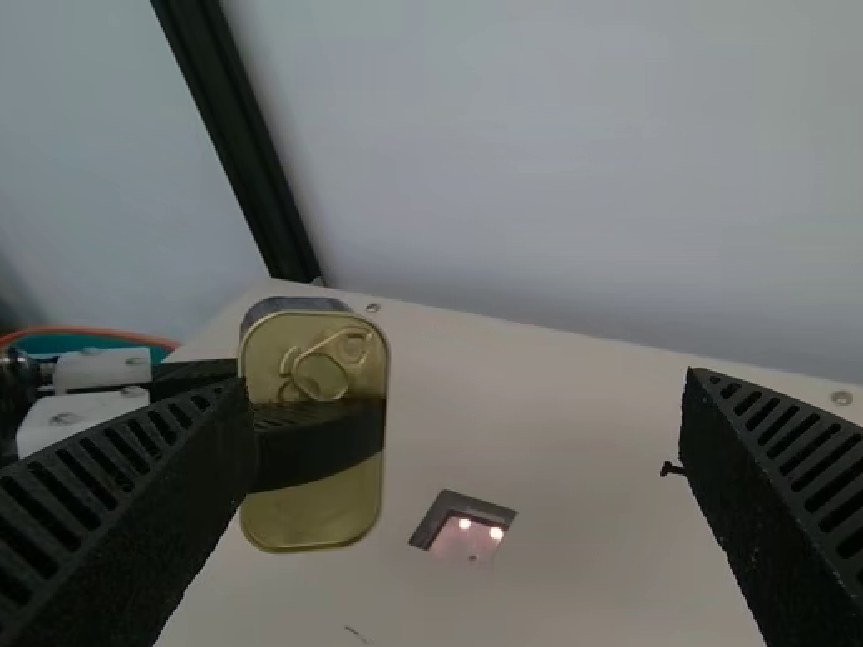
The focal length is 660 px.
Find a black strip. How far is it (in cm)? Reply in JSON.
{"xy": [195, 25], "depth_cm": 59.9}
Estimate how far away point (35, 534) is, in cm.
7.6
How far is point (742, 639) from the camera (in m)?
0.37
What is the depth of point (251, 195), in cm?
70.5
